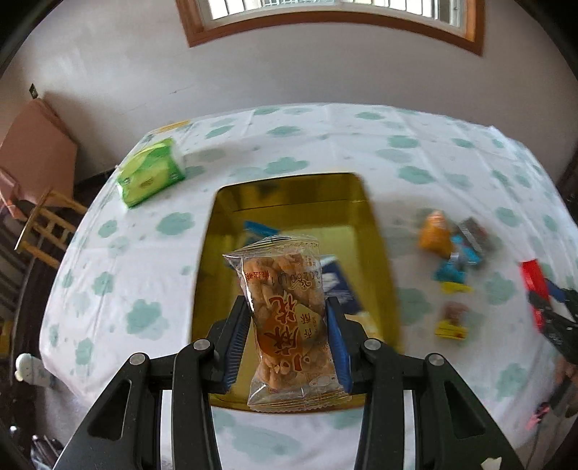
Q: I need to know which is nearer the camera, the surface at 206,371 or the surface at 294,184.
A: the surface at 206,371
Q: What's the depth to the open gold tin at 289,203? Use meters. No need to be exact.
A: roughly 0.29 m
Q: In this image, which is closer: the surface at 272,287 or the green tissue pack at 150,172?
A: the surface at 272,287
Q: Tell me which of the surface at 229,350 and the surface at 427,217 sits nearer to the lens.
A: the surface at 229,350
